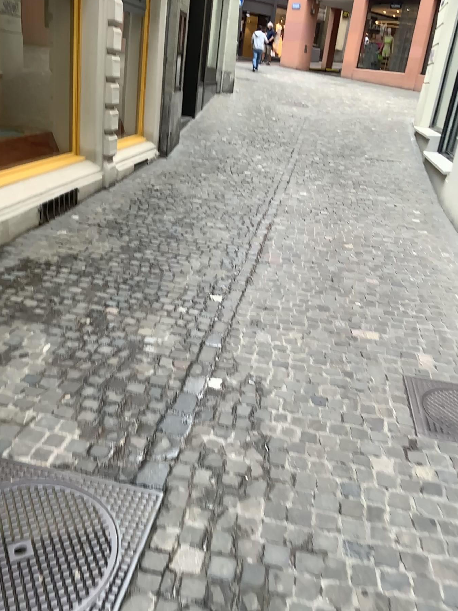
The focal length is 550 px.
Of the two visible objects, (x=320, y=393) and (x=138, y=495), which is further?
(x=320, y=393)

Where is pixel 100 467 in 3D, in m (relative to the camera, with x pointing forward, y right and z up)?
(2.28, -0.54, -0.68)

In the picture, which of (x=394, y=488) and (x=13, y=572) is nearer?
(x=13, y=572)

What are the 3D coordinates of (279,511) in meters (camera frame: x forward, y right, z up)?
(2.15, 0.20, -0.81)

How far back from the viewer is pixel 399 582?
191cm

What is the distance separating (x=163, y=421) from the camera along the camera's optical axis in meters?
2.62

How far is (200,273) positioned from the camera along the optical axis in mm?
4399

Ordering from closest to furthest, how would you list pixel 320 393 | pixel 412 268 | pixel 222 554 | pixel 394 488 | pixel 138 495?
pixel 222 554 → pixel 138 495 → pixel 394 488 → pixel 320 393 → pixel 412 268

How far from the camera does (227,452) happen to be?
245 cm

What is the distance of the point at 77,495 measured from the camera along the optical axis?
2.11 m

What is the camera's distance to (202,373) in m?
3.05

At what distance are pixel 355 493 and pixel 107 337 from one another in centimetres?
174

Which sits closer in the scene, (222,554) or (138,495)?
(222,554)

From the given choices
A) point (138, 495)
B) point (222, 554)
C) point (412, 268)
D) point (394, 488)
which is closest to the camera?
point (222, 554)

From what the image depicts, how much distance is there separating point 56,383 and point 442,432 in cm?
197

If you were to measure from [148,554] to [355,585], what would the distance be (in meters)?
0.72

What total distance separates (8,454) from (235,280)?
2.42 metres

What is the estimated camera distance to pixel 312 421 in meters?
2.71

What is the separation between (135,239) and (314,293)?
168 cm

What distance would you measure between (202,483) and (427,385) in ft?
5.11

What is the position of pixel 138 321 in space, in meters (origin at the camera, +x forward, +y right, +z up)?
(3.56, -0.59, -0.11)

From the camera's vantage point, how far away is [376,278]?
180 inches

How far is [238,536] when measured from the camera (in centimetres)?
202
